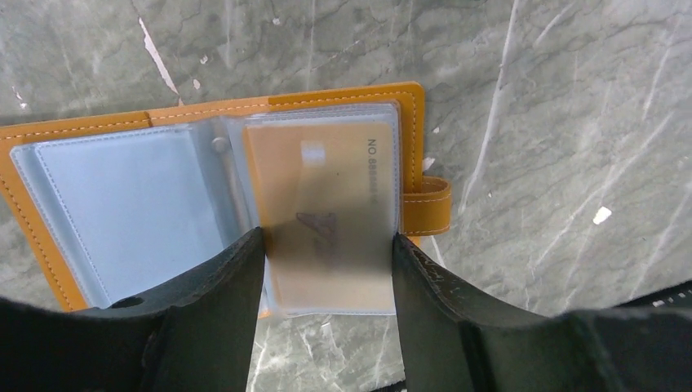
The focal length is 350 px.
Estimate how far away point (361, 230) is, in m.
0.138
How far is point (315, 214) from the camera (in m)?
0.135
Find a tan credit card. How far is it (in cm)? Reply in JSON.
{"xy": [326, 180], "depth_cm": 12.9}
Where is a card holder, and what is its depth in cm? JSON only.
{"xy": [98, 131], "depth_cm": 12.6}
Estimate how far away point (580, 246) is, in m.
0.190
